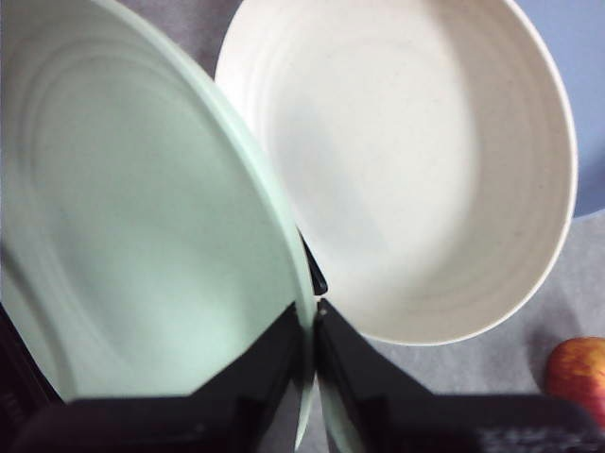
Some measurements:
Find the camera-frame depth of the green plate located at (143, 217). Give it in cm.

Approximately 16.1 cm.

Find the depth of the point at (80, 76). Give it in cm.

Approximately 14.2 cm.

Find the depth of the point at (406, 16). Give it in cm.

Approximately 19.7 cm.

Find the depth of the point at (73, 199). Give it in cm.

Approximately 17.4 cm.

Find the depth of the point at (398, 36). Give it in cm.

Approximately 20.3 cm.

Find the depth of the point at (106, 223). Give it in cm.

Approximately 17.1 cm.

